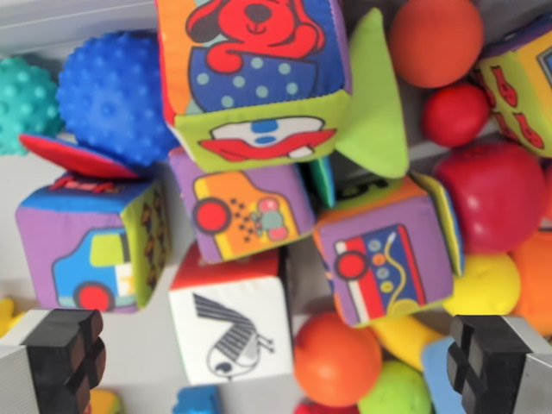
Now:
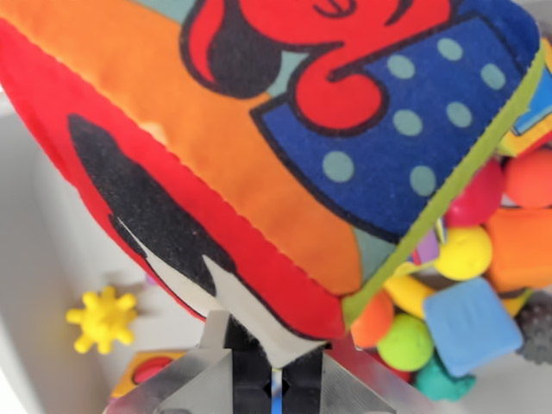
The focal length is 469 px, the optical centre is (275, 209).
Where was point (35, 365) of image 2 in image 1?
out of view
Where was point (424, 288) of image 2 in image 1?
[427, 332]
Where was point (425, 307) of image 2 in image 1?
[424, 355]
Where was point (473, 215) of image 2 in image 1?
[500, 238]
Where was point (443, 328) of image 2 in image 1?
[449, 389]
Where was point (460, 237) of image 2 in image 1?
[480, 268]
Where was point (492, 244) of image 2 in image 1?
[521, 279]
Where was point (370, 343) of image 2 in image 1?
[350, 401]
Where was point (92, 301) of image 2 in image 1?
out of view
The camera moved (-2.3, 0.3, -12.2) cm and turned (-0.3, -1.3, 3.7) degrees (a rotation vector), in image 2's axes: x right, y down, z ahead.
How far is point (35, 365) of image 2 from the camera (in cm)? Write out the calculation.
Match in image 1: out of view, so can't triangulate
Estimated depth ≈ 47.9 cm
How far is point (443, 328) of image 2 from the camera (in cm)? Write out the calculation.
Match in image 1: (449, 389)
Lens distortion: small
With the camera's turn undone = (449, 389) rotated by (0.3, 1.3, -3.7) degrees = (472, 376)
Parallax in y = 376 - 328 = 48 px
Pixels from centre = 376 - 209 = 167 px
Depth = (focal length · move down - pixels from centre · move ahead) / parallax = (469 · 0.3 - 167 · (-12.2)) / 48 = (140.7 - (-2037.4)) / 48 = 2178.1 / 48 = 45.4 cm
